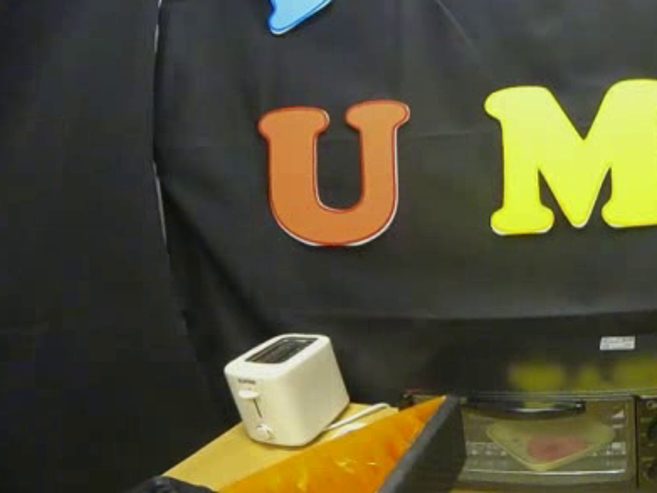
Prompt: What depth would a depth sensor at the camera report for the point at [530, 217]?
Response: ~0.895 m

Prompt: what depth is the electric oven at [570, 429] at
Response: ~0.556 m

Prompt: Is the point at [180, 152] nearer to the camera than the point at [625, 58], or the other way round?
Response: the point at [625, 58]

Prompt: how far is it the electric oven at [570, 429] to the white toaster at [286, 387]
Response: ~0.426 m

